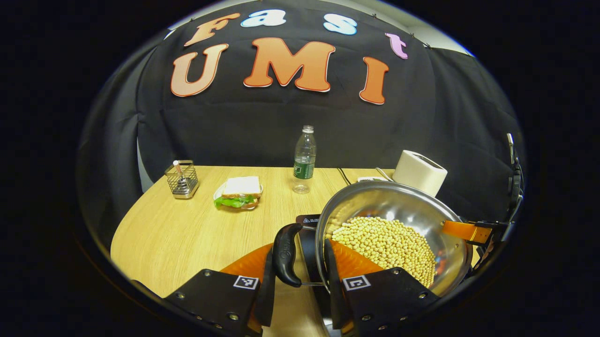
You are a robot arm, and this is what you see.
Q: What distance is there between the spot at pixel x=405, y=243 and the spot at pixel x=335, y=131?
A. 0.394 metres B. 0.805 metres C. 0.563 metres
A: C
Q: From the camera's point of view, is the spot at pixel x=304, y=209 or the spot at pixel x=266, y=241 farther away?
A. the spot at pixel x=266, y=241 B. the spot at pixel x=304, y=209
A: B
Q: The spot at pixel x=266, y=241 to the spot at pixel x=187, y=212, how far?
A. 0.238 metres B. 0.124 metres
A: A
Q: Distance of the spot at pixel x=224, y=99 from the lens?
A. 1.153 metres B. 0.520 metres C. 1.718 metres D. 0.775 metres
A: B
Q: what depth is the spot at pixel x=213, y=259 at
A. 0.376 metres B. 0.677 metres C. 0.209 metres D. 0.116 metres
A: C
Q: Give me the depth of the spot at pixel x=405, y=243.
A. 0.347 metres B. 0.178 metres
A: B
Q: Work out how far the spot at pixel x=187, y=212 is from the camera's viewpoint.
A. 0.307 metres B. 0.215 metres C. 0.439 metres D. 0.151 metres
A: A
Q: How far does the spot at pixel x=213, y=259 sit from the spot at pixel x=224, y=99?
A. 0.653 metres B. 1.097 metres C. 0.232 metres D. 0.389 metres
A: A
